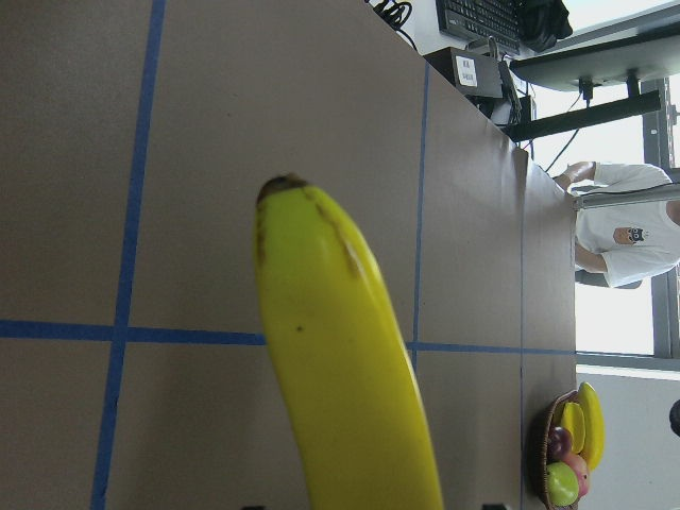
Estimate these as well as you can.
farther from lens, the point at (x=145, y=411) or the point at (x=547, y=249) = The point at (x=547, y=249)
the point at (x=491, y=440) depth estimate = 0.81m
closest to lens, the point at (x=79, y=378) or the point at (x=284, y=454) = The point at (x=79, y=378)
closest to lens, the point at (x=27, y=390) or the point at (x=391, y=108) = The point at (x=27, y=390)
